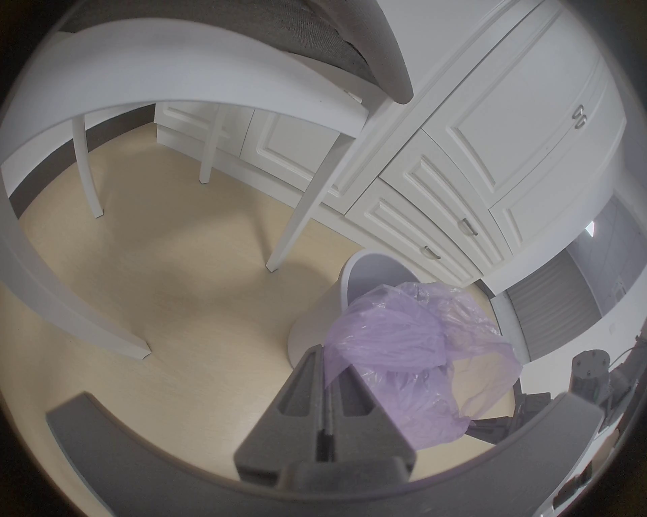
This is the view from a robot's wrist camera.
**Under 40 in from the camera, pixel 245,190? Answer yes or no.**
yes

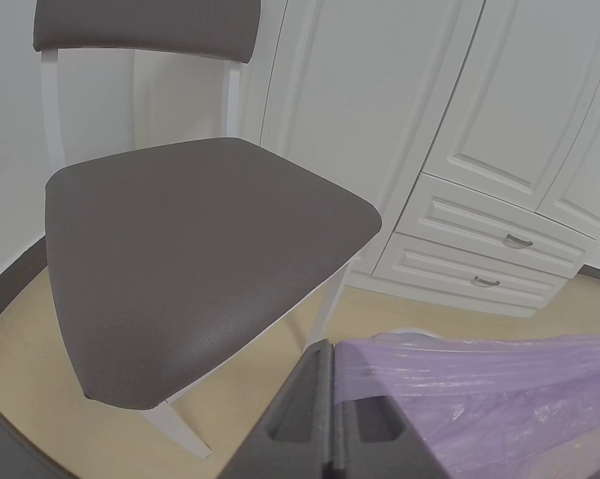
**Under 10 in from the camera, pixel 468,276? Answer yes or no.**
no

